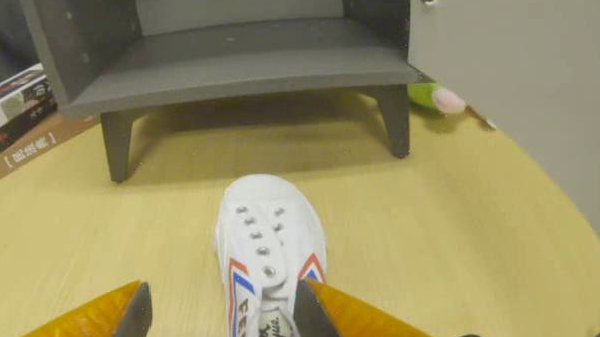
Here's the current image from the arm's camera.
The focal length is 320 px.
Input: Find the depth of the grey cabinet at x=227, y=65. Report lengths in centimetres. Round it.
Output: 31 centimetres
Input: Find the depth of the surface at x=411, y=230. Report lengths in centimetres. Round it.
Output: 30 centimetres
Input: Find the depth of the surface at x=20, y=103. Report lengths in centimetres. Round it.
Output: 37 centimetres
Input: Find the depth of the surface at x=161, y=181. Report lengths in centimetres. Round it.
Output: 37 centimetres
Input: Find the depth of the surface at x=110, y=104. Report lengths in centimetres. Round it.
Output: 26 centimetres
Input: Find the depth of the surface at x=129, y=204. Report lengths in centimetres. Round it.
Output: 33 centimetres
